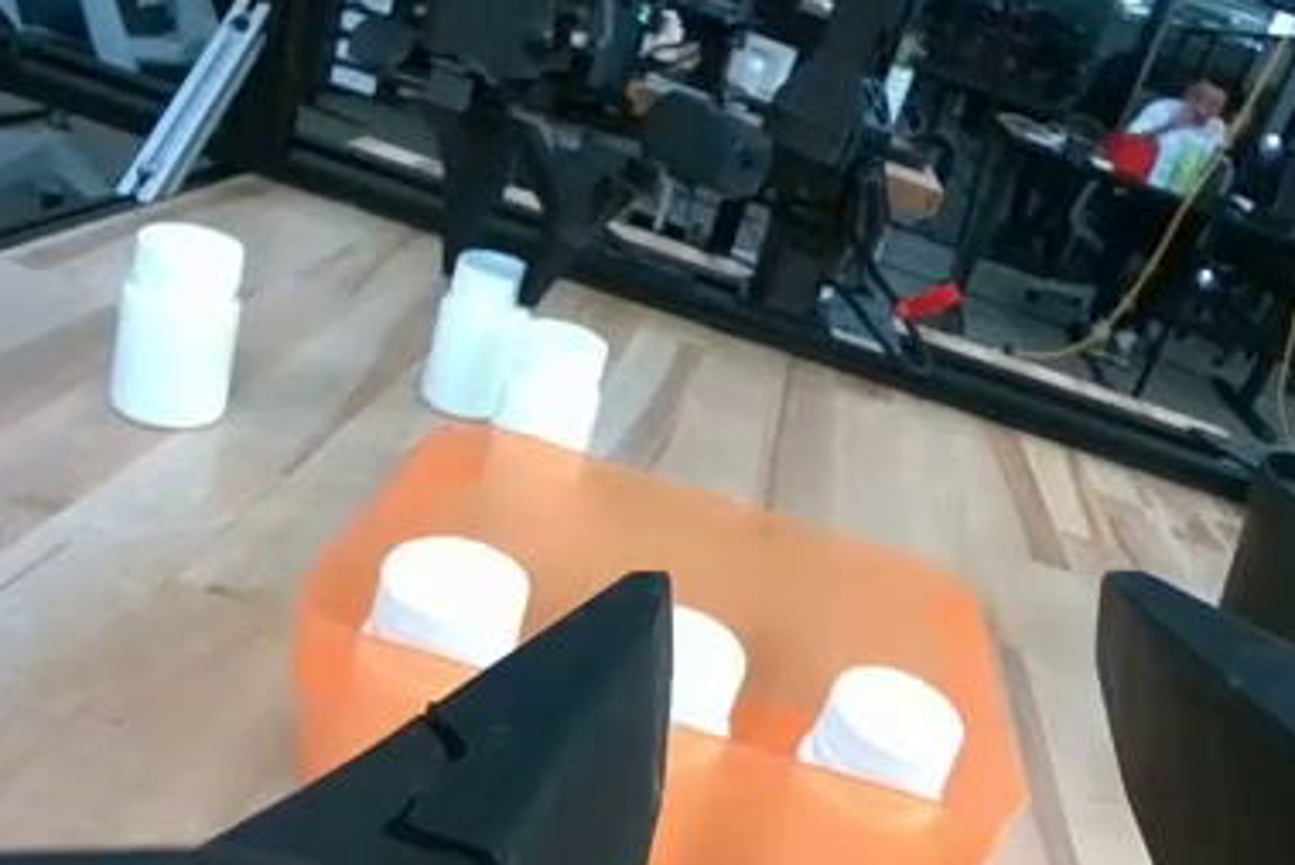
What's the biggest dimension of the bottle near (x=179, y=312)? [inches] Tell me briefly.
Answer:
I'd say 3.0 in.
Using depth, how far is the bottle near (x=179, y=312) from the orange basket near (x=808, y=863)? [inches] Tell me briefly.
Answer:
Around 11.9 in, point to point.
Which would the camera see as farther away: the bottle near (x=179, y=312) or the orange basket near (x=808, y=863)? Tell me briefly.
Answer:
The bottle sits farther back.
